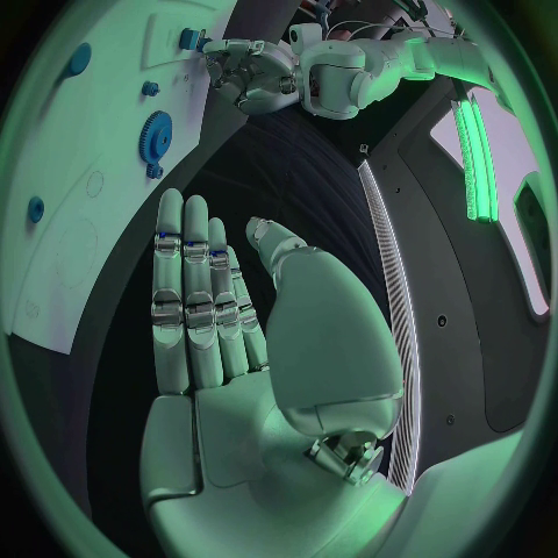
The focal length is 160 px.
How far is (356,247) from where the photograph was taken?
137.4cm

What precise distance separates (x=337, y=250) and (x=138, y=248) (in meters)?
1.17

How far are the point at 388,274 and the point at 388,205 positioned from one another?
83.6 cm

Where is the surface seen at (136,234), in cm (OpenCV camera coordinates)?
(-25.1, -6.3, 21.2)

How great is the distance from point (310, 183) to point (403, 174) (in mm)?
1583

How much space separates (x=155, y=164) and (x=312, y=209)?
1069mm

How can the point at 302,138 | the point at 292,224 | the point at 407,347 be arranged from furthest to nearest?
the point at 302,138 → the point at 407,347 → the point at 292,224

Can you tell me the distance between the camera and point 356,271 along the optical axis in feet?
3.95

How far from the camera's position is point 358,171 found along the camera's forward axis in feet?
8.31

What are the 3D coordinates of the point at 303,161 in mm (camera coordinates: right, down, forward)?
(269, -878, 1299)

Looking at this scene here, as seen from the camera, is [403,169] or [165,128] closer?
[165,128]

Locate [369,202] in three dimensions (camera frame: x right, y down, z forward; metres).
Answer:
(1.498, -0.958, 2.126)

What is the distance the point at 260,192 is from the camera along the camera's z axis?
83.8 cm

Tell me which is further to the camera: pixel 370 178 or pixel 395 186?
pixel 370 178

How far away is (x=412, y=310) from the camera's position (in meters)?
1.19

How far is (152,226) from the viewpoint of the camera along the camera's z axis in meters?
0.26

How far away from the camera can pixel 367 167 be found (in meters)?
2.28

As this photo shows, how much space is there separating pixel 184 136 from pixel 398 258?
2.03 meters

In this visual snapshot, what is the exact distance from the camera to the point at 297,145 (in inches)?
52.67

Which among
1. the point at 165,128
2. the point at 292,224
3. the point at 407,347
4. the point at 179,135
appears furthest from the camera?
the point at 407,347

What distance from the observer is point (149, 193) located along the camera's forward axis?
0.19 m

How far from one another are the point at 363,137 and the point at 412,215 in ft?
5.30
